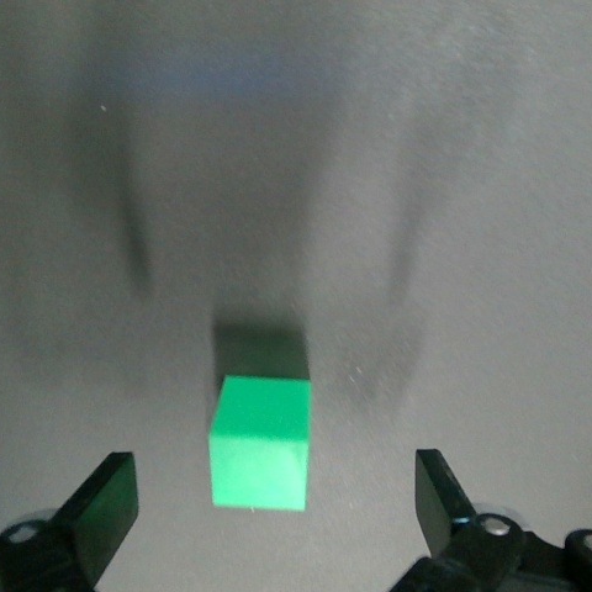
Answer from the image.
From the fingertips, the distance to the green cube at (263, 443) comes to 1.4 centimetres.
